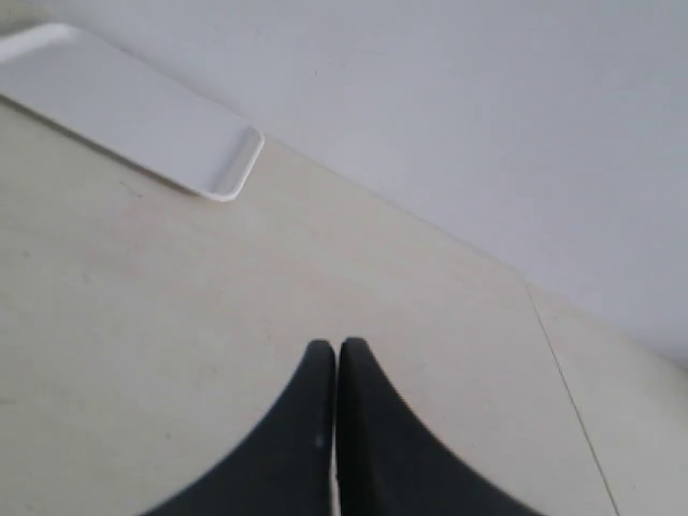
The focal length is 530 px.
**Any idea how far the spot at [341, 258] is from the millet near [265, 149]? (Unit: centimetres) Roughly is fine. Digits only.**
no millet in this image

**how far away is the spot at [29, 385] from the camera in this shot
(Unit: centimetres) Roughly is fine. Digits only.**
29

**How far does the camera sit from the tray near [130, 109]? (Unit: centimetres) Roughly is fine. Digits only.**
55

